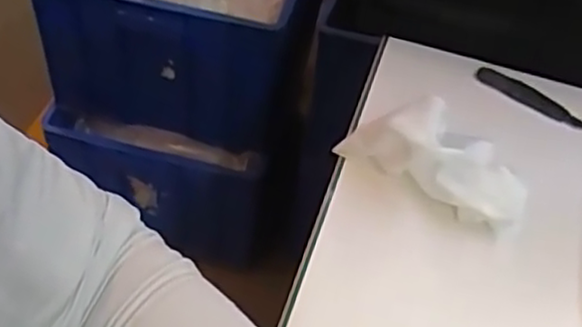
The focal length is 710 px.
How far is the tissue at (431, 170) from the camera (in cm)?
41.3
